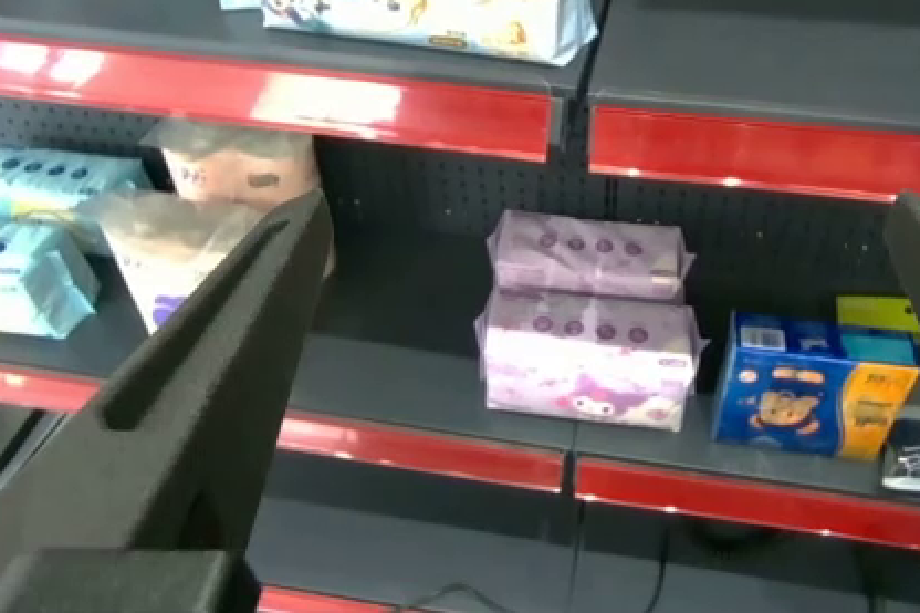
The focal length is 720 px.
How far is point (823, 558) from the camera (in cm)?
97.8
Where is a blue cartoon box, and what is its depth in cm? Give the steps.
Pixel: (817, 377)
Opposite edges: (724, 375), (902, 398)
Span in the image = √((902 - 724)² + (398 - 375)²) = 179 px
Real span ≈ 15.7 cm
Distance from the camera = focal length × real span / span in the image = 720 × 15.7 / 179 = 63.2 cm
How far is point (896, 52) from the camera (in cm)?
46.7
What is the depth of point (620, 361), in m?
0.667
